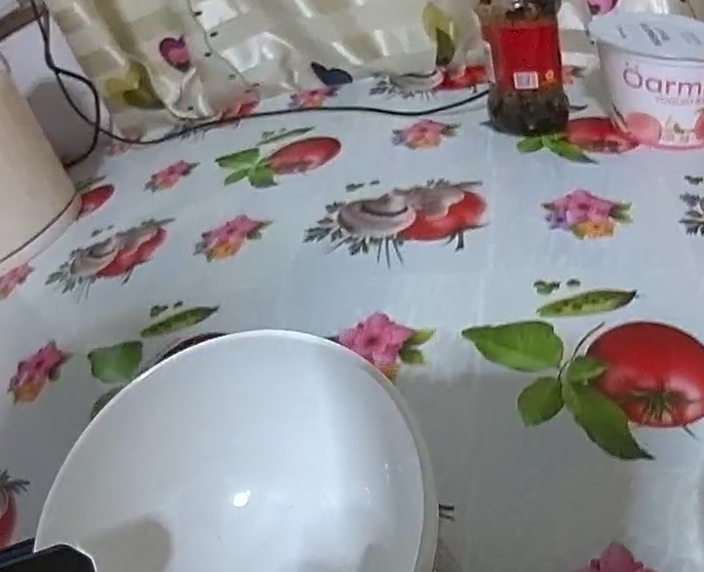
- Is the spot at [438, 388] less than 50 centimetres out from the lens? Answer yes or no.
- yes
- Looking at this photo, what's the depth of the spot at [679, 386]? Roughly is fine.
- roughly 25 centimetres
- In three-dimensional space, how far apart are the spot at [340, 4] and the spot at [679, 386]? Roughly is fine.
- roughly 47 centimetres
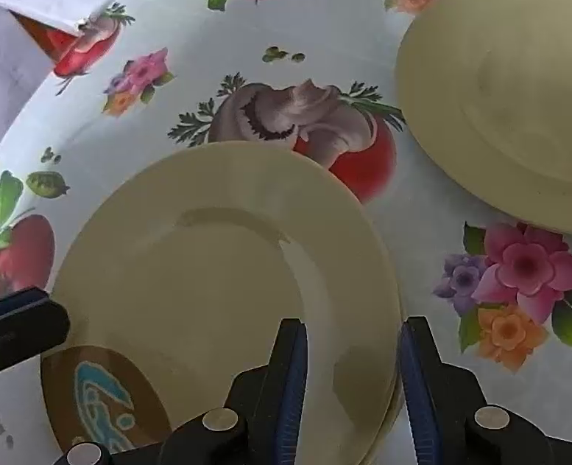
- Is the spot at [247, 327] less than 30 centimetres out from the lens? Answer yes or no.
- yes
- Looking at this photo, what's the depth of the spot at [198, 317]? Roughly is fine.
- roughly 17 centimetres
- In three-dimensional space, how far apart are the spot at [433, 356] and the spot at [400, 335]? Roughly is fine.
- roughly 2 centimetres
